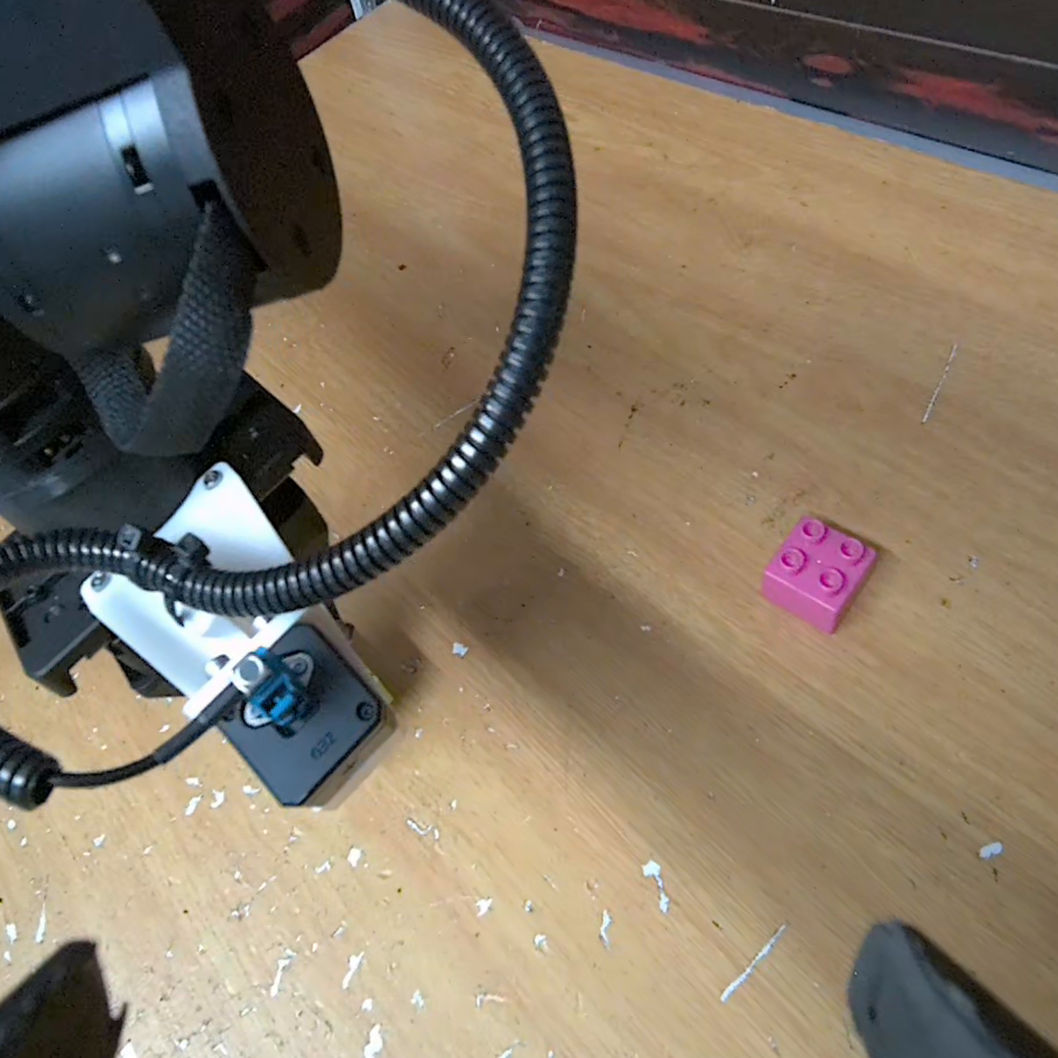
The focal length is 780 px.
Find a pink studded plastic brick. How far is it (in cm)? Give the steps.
Location: (817, 572)
Endpoints: (792, 613), (841, 532)
Size in pixels = √((841 − 792)² + (613 − 532)²) = 95 px
Actual size ≈ 3.6 cm
Depth = focal length × actual size ÷ size in pixels = 780 × 3.6 ÷ 95 = 29.6 cm
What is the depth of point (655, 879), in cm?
28.1
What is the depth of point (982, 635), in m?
0.30
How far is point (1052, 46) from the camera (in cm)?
40.5
